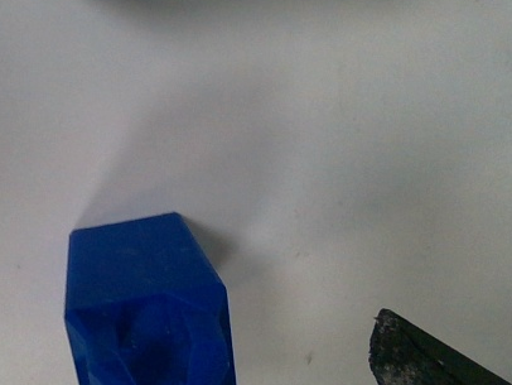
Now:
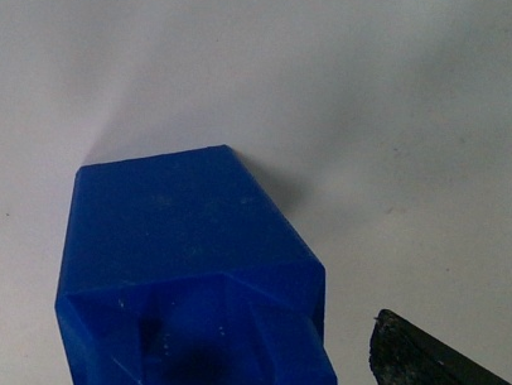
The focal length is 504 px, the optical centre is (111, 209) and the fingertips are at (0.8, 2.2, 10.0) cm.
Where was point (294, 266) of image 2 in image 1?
[208, 287]
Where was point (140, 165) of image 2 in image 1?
[115, 228]
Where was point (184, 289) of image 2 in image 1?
[143, 303]
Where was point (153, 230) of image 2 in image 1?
[124, 271]
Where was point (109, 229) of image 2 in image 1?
[96, 272]
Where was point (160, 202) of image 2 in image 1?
[128, 252]
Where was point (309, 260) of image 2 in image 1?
[216, 283]
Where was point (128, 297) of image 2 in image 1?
[108, 309]
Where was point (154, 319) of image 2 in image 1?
[125, 324]
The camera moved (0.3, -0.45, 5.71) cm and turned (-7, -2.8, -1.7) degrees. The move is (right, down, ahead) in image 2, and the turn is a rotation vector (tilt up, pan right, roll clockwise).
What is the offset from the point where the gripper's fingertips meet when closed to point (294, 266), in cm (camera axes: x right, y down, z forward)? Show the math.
Match in image 1: (208, 287)
Lens distortion: small
Without the rotation = (208, 287) rotated by (7, 2.8, 1.7) degrees = (231, 228)
Shift in x = 231 - 294 = -63 px
Pixels from centre = 231 - 111 = 120 px
Depth = (focal length * move right - pixels from centre * move ahead) / shift = (504 * 0.3 - 120 * 5.71) / (-63) = (151.2 - 685.2) / (-63) = -534 / (-63) = 8.5 cm
Right of the camera = (x - centre x) * depth / focal length = (294 - 111) * 8.5 / 504 = 3.1 cm
Down from the camera = (y - centre y) * depth / focal length = (266 - 209) * 8.5 / 504 = 1.0 cm
From the fingertips = (right, down, depth) - fingertips = (3.1, 1.0, 8.5) - (0.8, 2.2, 10.0) = (2.3, -1.2, -1.5) cm
Between the fingers? no
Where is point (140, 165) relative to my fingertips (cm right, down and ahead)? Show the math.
Match in image 1: (115, 228)
Lens distortion: small
Without the rotation = (115, 228) rotated by (7, 2.8, 1.7) degrees = (140, 167)
Shift in y = 167 - 165 = 2 px, too small to triangulate
Estimated depth ~ 13.9 cm
Right of the camera = (x - centre x) * depth / focal length = (140 - 111) * 13.9 / 504 = 0.8 cm
Down from the camera = (y - centre y) * depth / focal length = (165 - 209) * 13.9 / 504 = -1.2 cm
From the fingertips = (right, down, depth) - fingertips = (0.8, -1.2, 13.9) - (0.8, 2.2, 10.0) = (0.0, -3.4, 3.9) cm
Between the fingers? no
